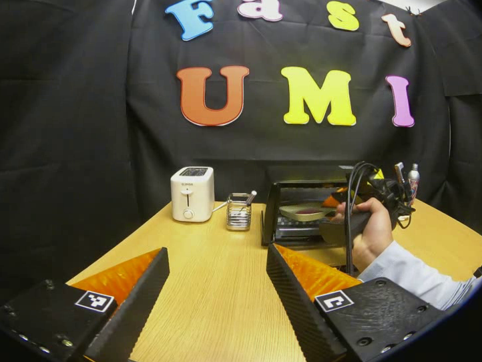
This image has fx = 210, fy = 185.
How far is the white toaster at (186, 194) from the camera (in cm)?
62.5
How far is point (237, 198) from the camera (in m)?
0.649
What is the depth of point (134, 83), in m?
0.804
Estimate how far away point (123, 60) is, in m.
0.747
